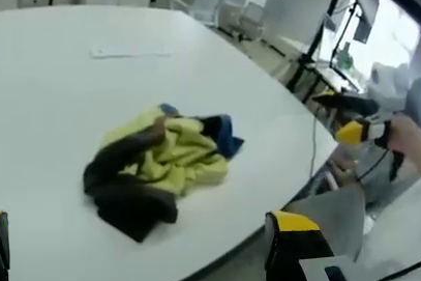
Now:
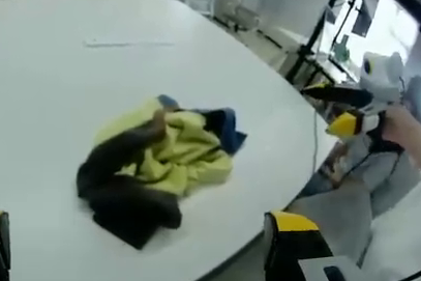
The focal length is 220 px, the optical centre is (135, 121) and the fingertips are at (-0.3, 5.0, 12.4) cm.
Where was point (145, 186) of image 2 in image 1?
[146, 185]
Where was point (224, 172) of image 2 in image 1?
[221, 174]
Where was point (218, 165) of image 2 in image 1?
[215, 167]
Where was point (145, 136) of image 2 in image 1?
[146, 140]
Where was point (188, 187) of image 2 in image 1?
[186, 187]
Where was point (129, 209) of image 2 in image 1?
[131, 206]
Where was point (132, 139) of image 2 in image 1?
[134, 142]
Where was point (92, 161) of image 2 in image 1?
[98, 162]
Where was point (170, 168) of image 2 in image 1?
[169, 169]
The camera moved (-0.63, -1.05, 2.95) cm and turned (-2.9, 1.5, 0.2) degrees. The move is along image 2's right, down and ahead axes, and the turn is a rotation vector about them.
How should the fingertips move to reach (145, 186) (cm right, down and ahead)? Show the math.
Same point in image 1: (146, 185)
Lens distortion: small
Corrected for the turn = (146, 185) rotated by (2.9, -1.5, -0.2) degrees = (140, 173)
Shift in y = 173 − 186 = -13 px
Pixels from centre = 173 − 121 = 52 px
Depth = (focal length × move down − pixels from centre × move ahead) ÷ shift = (220 × (-1.05) − 52 × 2.95) ÷ (-13) = (-231 − 153.4) ÷ (-13) = -384.4 ÷ (-13) = 29.6 cm
Right of the camera ≈ 1.4 cm
Down from the camera ≈ 8.9 cm
From the fingertips = (right, down, depth) − fingertips = (1.4, 8.9, 29.6) − (-0.3, 5.0, 12.4) = (1.7, 3.9, 17.2) cm
If I closed now, would that point be between the fingertips? no
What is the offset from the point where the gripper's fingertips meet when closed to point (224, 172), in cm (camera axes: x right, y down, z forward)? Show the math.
Same point in image 1: (221, 174)
Lens distortion: too large to triangulate
Depth by eye ≈ 33.3 cm
Right of the camera ≈ 14.8 cm
Down from the camera ≈ 8.3 cm
From the fingertips = (right, down, depth) − fingertips = (14.8, 8.3, 33.3) − (-0.3, 5.0, 12.4) = (15.1, 3.3, 20.9) cm
If I closed now, would that point be between the fingertips? no
